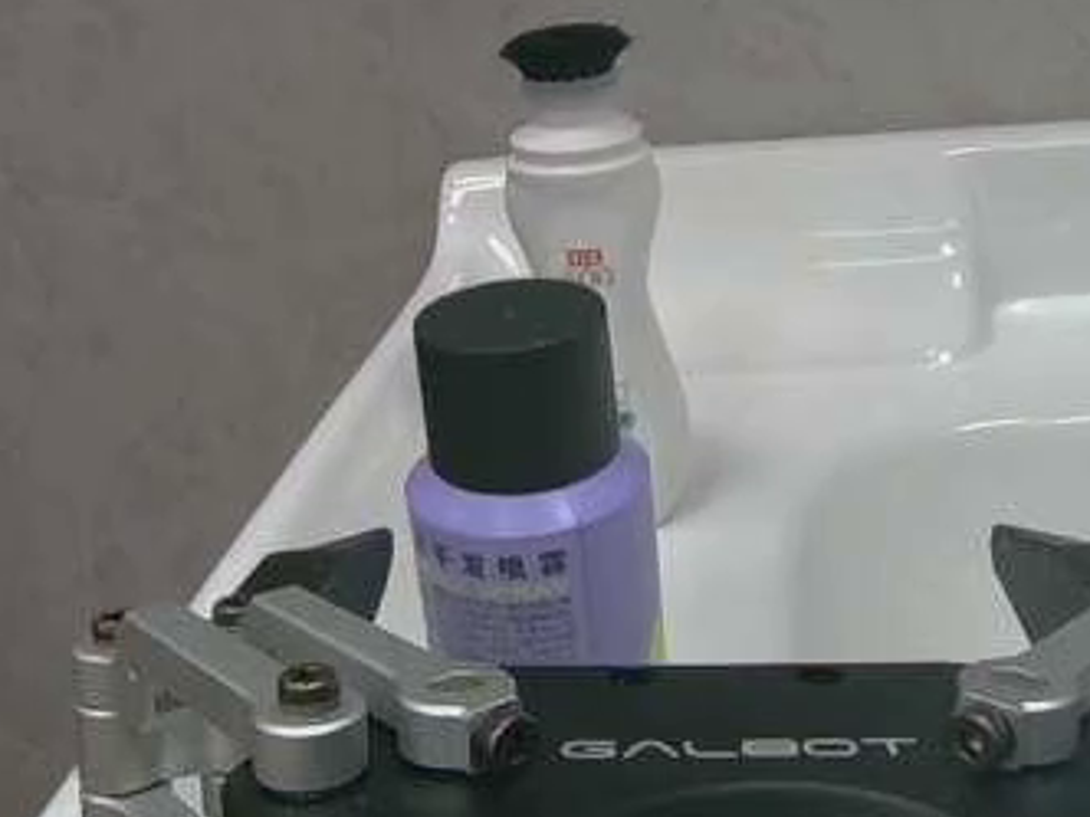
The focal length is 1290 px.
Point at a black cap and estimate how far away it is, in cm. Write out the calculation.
Pixel: (517, 385)
Edges: (421, 397), (613, 376)
Span in the image = √((613 − 421)² + (397 − 376)²) = 193 px
True span ≈ 3.2 cm
Distance = focal length × true span / span in the image = 1290 × 3.2 / 193 = 21.4 cm
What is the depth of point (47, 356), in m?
0.605
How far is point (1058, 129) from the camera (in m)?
0.514
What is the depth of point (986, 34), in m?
0.518
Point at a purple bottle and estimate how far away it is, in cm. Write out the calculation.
Pixel: (526, 493)
Edges: (410, 486), (649, 466)
Span in the image = √((649 − 410)² + (486 − 466)²) = 240 px
True span ≈ 4.1 cm
Distance = focal length × true span / span in the image = 1290 × 4.1 / 240 = 22.0 cm
